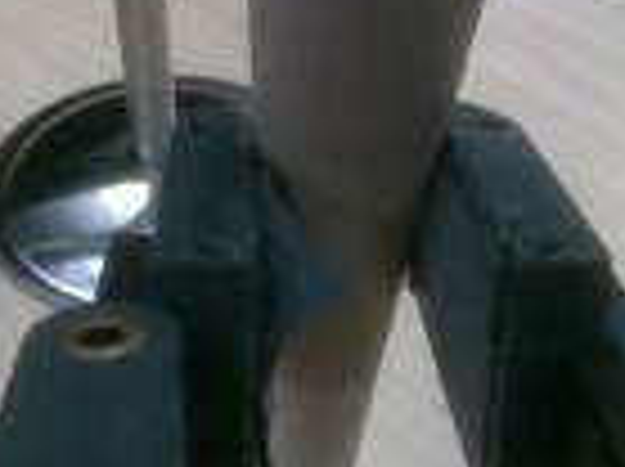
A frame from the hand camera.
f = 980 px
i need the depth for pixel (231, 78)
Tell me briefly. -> About 45.4 centimeters from the camera.
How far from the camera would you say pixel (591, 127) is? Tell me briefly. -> 43.8 centimeters, roughly.
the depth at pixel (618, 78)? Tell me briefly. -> 46.7 centimeters, roughly.
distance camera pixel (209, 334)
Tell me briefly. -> Close to 7.0 centimeters.
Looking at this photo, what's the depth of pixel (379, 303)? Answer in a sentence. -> It's roughly 9.8 centimeters from the lens.
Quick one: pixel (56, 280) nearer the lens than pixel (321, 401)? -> No
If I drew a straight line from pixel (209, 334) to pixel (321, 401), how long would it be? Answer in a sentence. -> That's roughly 3.8 centimeters.
